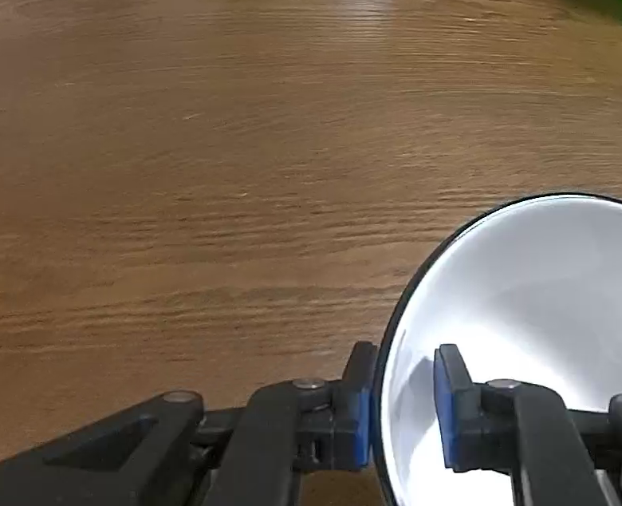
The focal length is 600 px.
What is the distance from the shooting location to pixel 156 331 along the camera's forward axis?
0.937ft

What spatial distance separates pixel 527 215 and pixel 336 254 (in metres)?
0.171

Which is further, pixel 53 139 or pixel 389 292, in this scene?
pixel 53 139

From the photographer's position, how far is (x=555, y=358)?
17.6 centimetres

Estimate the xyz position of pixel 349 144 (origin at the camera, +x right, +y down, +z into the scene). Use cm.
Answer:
(2.3, -6.5, 35.5)

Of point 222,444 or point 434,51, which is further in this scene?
point 434,51

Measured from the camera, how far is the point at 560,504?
6.2 centimetres

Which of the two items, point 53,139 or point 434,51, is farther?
point 434,51

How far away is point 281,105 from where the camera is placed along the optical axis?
1.198ft

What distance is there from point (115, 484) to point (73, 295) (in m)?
0.240

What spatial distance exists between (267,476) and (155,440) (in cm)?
1.9

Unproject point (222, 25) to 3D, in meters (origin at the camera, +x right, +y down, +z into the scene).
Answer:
(-0.067, -0.159, 0.400)

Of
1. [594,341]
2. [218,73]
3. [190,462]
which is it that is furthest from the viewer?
[218,73]

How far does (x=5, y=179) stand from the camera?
32.0cm

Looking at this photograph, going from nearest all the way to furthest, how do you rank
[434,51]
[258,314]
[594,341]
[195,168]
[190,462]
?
[190,462]
[594,341]
[258,314]
[195,168]
[434,51]

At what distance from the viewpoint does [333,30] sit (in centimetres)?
40.7

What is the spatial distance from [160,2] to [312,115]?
158mm

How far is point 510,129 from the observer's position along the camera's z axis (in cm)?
37.5

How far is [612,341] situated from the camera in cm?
17.0

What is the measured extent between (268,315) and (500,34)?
294mm

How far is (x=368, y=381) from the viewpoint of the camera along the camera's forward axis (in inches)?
4.65

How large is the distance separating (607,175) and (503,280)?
255mm

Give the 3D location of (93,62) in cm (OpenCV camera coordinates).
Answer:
(-15.1, -12.4, 37.1)
